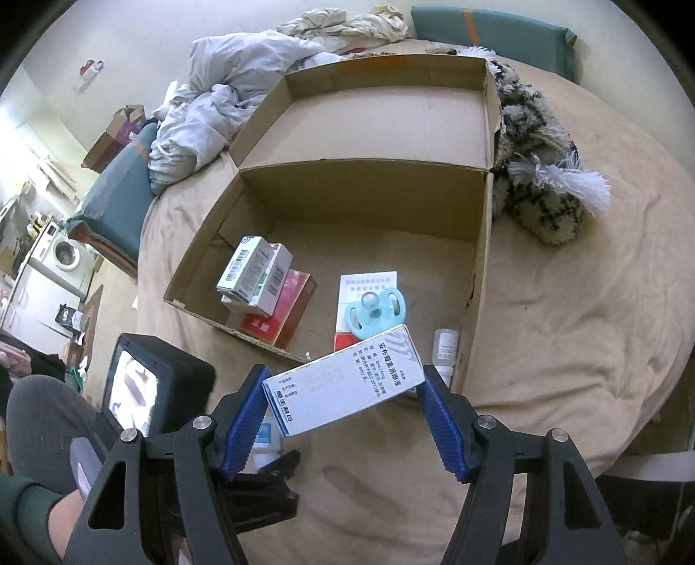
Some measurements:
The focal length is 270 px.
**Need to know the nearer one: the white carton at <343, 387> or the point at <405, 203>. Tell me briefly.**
The white carton at <343, 387> is in front.

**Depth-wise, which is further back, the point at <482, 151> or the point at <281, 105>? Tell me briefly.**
I think the point at <281, 105>.

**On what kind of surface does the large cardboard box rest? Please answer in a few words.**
A beige fabric-covered surface

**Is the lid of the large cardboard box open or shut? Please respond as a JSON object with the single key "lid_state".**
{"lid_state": "open"}

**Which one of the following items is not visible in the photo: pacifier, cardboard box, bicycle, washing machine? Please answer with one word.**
Bicycle

